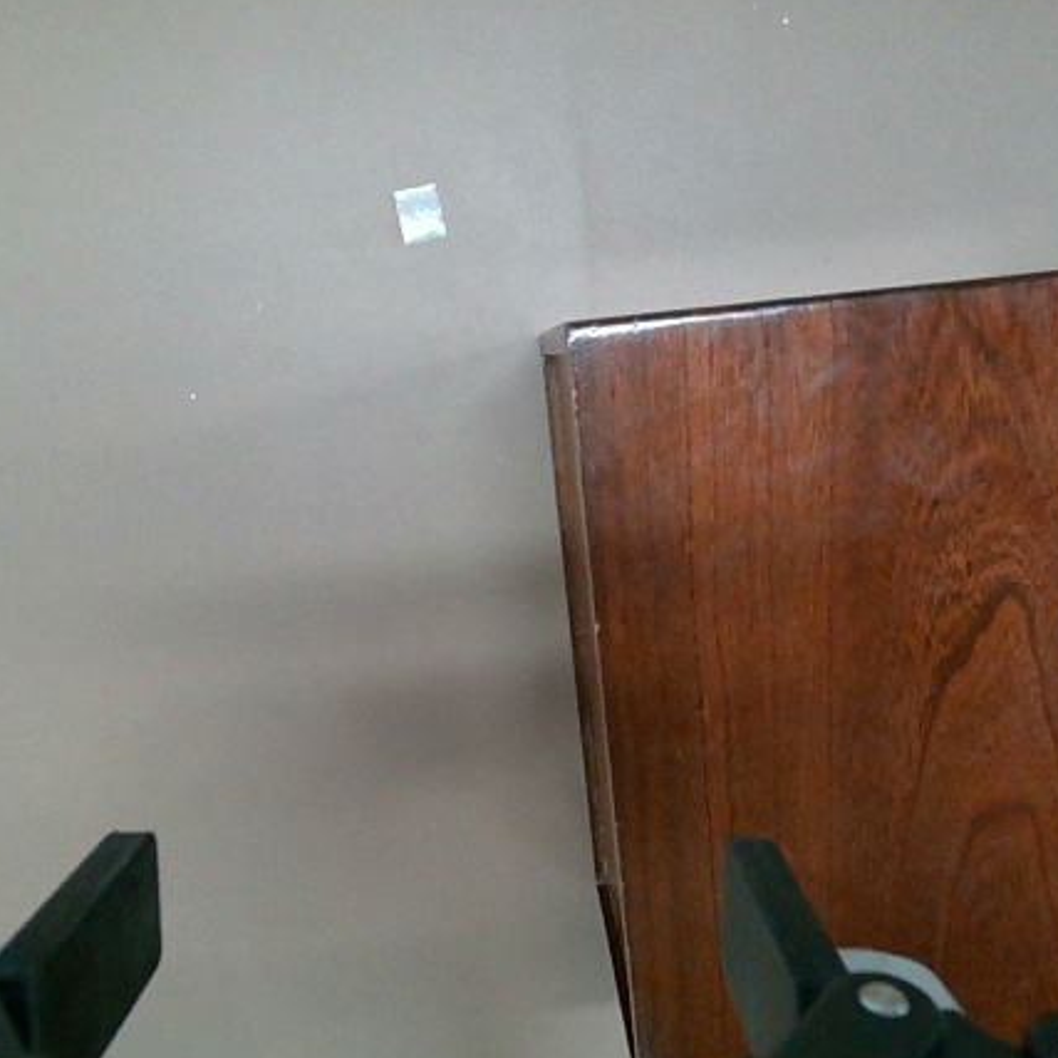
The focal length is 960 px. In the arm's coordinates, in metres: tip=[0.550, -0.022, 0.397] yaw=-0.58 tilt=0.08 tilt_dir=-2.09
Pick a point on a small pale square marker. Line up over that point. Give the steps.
Small pale square marker: pixel (422, 219)
Going straight down, the gripper lands at: (482, 491)
Gap right in the picture ≈ -0.029 m
Gap up in the picture ≈ 0.156 m
Picture right, in the arm's axes = (cos(yaw), sin(yaw)) = (cos(-0.58), sin(-0.58)) = (0.836, -0.548)
Picture up, in the arm's axes = (-sin(yaw), cos(yaw)) = (0.548, 0.836)
Move = gap right * picture right + gap up * picture up = -0.029 * (0.836, -0.548) + 0.156 * (0.548, 0.836) = (0.061, 0.146) m
New position = tip + move = (0.550, -0.022) + (0.061, 0.146) = (0.611, 0.124) m
Distance to move = sqrt(0.061^2 + 0.146^2) = 0.158 m
Already lined up (within 0.02 m)? 0.158 >= 0.02, so no
